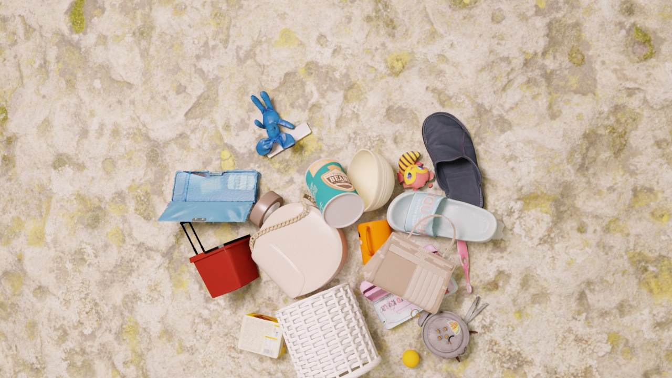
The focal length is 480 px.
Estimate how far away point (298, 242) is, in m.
1.109
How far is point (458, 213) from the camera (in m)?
1.041
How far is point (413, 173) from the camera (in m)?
1.135
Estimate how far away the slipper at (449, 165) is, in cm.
112.3
